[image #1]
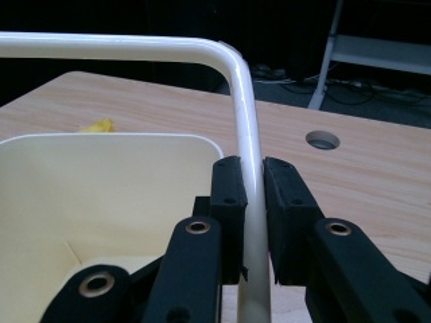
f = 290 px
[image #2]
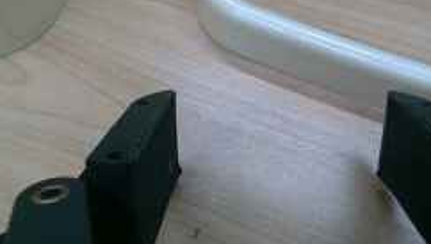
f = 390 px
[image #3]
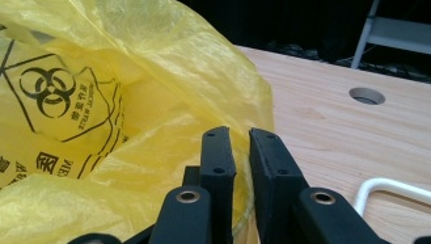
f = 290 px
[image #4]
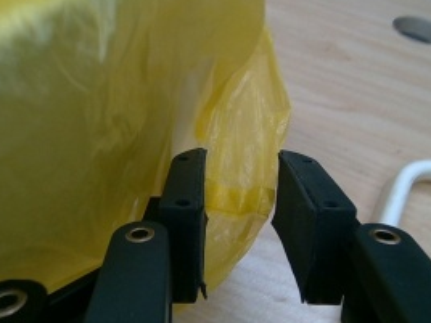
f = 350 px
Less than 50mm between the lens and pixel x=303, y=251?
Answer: No.
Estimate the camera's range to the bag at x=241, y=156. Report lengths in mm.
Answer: 116mm.
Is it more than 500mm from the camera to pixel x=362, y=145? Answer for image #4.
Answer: No.
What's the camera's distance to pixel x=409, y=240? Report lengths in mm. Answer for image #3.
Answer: 234mm.
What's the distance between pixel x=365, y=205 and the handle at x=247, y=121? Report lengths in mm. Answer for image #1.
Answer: 281mm.
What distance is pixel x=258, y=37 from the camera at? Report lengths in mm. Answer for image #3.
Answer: 1870mm.
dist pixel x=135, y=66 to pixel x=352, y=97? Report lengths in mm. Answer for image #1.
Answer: 1301mm.
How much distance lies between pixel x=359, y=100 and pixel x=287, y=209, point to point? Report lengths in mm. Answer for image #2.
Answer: 42mm.
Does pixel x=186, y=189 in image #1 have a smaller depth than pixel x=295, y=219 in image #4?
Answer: No.
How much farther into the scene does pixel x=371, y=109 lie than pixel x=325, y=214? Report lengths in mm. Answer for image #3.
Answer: 328mm.
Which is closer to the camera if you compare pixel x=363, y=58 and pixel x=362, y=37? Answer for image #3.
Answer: Pixel x=362, y=37.
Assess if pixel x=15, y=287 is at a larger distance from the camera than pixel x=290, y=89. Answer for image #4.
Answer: No.
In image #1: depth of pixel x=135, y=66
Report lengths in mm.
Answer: 1508mm.
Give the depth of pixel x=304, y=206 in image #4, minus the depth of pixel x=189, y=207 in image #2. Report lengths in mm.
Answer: -31mm.
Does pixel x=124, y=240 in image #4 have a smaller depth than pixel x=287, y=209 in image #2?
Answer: Yes.
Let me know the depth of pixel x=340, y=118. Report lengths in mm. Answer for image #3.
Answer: 376mm.
